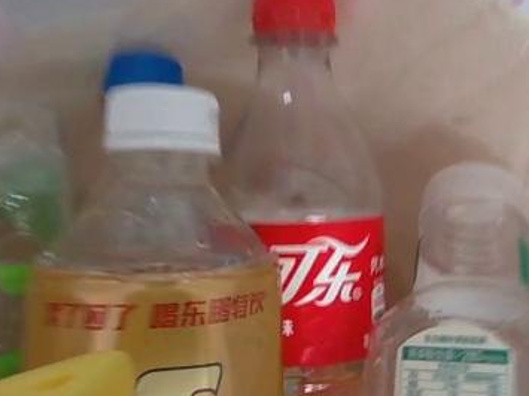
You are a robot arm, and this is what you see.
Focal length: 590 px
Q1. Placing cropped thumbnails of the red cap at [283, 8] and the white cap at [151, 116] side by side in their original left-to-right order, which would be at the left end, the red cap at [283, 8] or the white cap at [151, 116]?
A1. The white cap.

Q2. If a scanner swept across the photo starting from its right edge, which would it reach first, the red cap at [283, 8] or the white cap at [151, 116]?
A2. The red cap.

